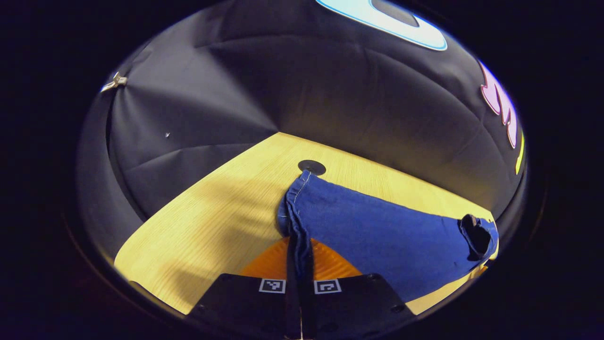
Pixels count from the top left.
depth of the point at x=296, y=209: 18.7 cm
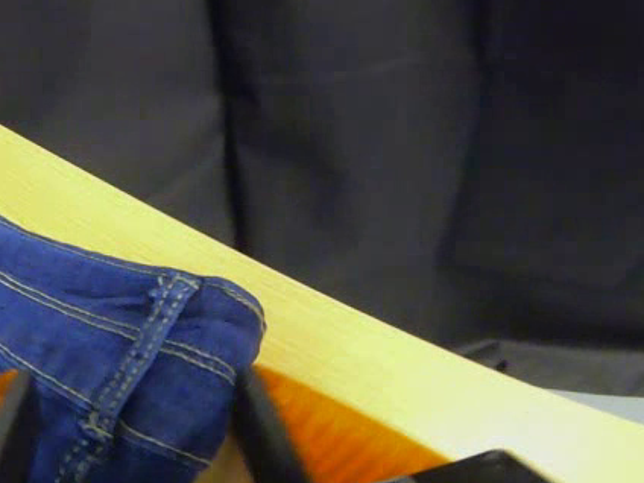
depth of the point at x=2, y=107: 24.6 cm
